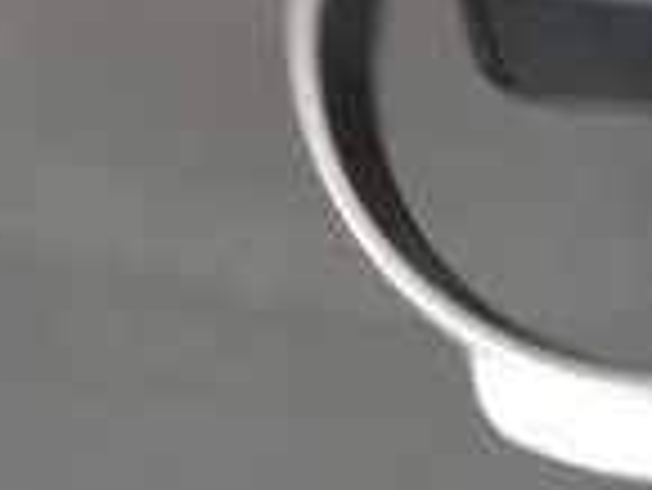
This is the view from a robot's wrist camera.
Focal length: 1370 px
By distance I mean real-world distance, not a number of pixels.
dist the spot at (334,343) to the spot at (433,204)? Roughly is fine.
60 millimetres
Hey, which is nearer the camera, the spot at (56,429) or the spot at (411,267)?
The spot at (411,267)
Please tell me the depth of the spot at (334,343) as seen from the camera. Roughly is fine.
450 millimetres
